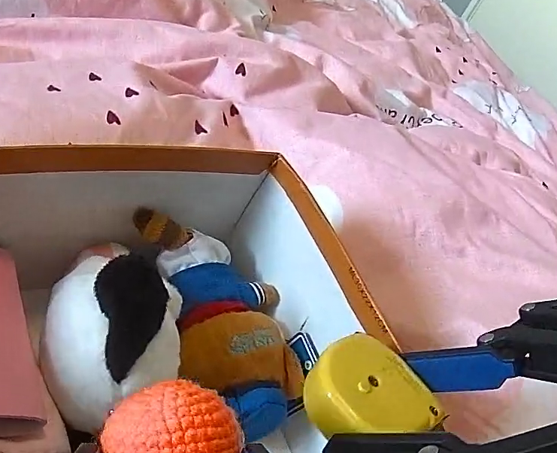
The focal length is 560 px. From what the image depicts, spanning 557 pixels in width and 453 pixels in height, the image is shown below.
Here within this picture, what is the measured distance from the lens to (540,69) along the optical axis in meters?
2.167

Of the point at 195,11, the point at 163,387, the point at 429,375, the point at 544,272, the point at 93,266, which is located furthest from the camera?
the point at 195,11

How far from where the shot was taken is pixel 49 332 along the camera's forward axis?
0.243 metres

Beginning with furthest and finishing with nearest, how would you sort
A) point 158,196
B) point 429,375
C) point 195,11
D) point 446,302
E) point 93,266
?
1. point 195,11
2. point 446,302
3. point 158,196
4. point 93,266
5. point 429,375

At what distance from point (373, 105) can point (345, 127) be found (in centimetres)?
22.3

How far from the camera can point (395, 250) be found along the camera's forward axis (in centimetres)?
38.9

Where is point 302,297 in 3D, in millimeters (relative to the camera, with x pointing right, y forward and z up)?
(14, 317, -40)

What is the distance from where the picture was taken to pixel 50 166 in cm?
24.8

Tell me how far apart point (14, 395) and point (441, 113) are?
2.355 feet

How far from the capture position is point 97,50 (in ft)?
1.603

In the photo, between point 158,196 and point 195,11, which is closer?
point 158,196

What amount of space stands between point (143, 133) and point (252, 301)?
0.486ft

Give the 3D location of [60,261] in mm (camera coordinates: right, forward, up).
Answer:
(-124, 304, -18)

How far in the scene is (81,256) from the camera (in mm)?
302

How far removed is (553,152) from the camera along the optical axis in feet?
2.950

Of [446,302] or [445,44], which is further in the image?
[445,44]

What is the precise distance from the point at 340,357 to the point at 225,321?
0.105 meters

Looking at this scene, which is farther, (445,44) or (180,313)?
(445,44)

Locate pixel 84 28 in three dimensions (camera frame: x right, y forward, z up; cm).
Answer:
(-17.4, 48.9, 19.4)

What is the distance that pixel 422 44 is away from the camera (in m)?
1.005

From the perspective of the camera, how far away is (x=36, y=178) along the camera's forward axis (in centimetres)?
24.8

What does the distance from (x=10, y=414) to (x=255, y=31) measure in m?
0.572

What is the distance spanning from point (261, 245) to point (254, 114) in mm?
167
